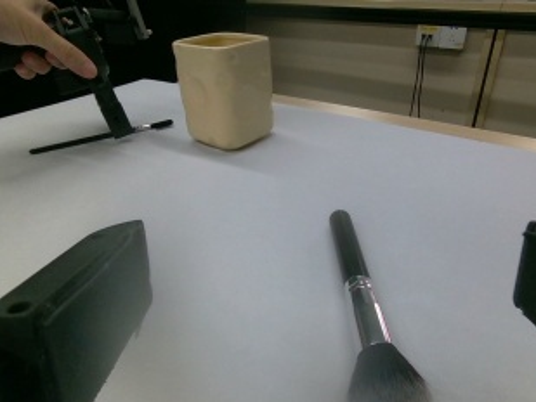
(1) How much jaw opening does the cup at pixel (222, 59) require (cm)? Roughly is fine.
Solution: 9
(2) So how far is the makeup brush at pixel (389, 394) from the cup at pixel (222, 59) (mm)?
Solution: 317
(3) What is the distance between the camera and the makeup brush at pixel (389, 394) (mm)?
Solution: 151
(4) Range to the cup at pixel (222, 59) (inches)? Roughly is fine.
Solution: 14
